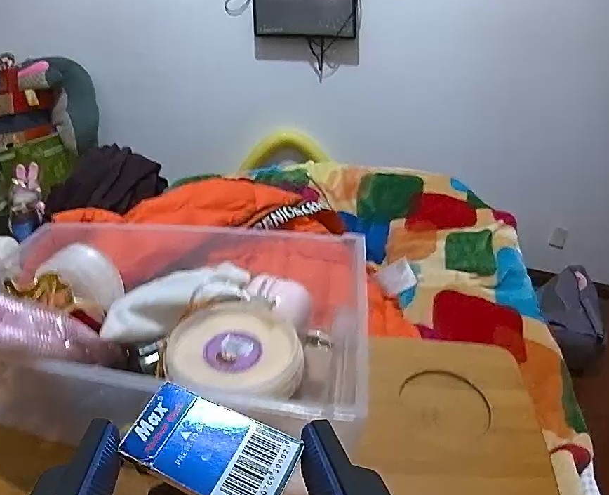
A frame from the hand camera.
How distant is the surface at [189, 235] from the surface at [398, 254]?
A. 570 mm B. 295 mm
A
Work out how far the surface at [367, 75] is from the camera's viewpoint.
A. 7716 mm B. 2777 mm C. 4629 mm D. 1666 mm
D
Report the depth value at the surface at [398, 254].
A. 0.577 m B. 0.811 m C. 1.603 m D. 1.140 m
B
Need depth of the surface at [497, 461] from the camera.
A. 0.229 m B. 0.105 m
A
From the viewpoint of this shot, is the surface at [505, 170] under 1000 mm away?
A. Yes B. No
B
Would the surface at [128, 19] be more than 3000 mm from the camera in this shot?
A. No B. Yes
A
